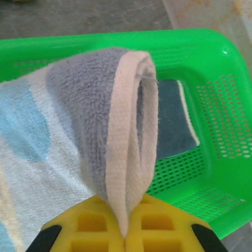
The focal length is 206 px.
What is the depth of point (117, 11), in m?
0.36
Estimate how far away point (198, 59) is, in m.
0.32
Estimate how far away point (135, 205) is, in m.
0.07
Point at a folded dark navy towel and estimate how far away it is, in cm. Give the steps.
Location: (173, 123)
Edge pixels: (178, 81), (178, 154)
Span in the image = 154 − 81 = 73 px
True span ≈ 12.2 cm
Depth = focal length × true span ÷ span in the image = 206 × 12.2 ÷ 73 = 34.4 cm
